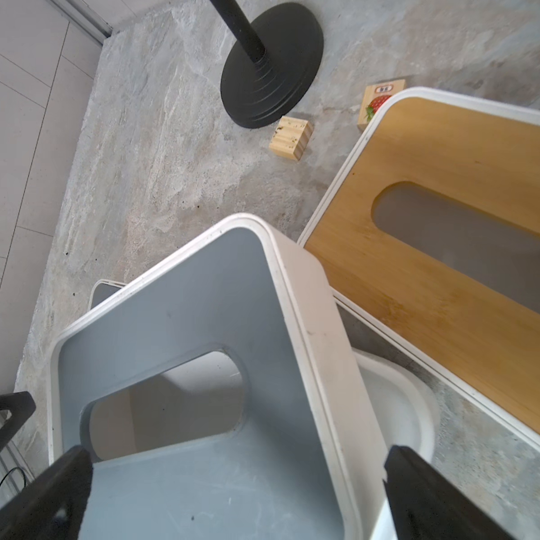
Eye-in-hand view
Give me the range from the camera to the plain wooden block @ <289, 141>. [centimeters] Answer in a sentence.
Seen from the camera, the plain wooden block @ <289, 141> lies at a depth of 28.2 centimeters.
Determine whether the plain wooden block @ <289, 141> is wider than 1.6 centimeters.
Yes.
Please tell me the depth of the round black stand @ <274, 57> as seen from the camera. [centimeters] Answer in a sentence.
In this image, the depth of the round black stand @ <274, 57> is roughly 30.7 centimeters.
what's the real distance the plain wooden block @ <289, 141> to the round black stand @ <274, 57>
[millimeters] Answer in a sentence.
The distance of the plain wooden block @ <289, 141> from the round black stand @ <274, 57> is about 95 millimeters.
